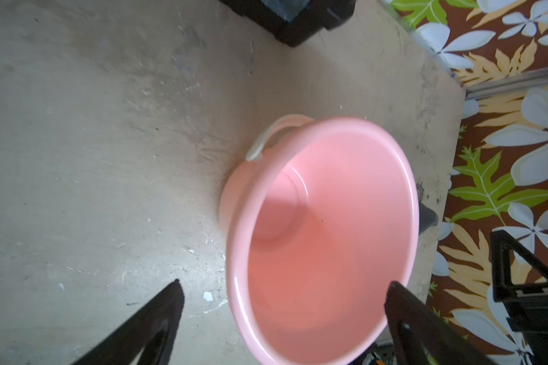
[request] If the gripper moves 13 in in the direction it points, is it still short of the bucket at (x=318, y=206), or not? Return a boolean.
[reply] false
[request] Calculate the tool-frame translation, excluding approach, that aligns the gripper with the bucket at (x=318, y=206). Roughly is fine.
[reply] Go 5 cm right and 10 cm down.
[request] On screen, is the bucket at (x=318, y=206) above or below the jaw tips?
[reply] In the image, the bucket at (x=318, y=206) is above the jaw tips.
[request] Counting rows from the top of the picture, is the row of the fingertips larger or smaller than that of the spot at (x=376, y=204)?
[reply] The row number is larger for the fingertips.
